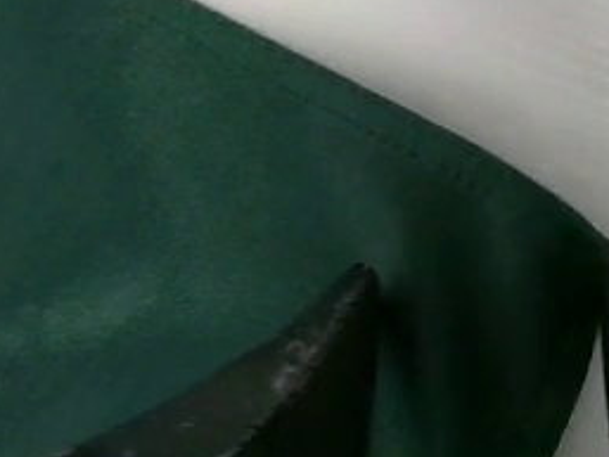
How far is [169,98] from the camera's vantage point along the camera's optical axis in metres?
0.166

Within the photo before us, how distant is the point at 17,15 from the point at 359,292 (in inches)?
3.22

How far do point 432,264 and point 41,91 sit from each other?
0.244 feet

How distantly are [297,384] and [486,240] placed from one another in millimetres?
59

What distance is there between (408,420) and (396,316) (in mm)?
17

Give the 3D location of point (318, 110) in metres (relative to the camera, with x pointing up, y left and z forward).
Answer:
(0.020, -0.003, 0.160)

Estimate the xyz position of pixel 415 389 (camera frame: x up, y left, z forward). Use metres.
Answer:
(-0.026, -0.018, 0.151)

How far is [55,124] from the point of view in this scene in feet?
0.556

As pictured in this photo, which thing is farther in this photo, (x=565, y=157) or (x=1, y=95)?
(x=1, y=95)

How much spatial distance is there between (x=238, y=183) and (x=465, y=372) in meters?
0.050

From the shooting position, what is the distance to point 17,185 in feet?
0.556

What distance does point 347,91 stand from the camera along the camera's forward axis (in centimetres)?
16.0

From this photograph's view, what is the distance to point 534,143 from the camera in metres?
0.152

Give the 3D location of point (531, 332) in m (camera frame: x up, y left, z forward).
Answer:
(-0.017, -0.036, 0.147)

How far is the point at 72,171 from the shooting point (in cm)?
16.8

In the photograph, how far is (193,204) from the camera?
0.163 metres

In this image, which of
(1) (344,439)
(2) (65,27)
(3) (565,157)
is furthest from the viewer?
(2) (65,27)

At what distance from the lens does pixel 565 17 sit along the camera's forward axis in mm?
154

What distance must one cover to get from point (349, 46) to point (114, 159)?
0.145 ft

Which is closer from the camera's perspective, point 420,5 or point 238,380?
point 238,380

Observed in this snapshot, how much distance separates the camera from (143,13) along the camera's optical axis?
169mm

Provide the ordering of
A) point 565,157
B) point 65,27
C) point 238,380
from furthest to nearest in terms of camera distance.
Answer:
point 65,27, point 565,157, point 238,380

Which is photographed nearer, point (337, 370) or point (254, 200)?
point (337, 370)
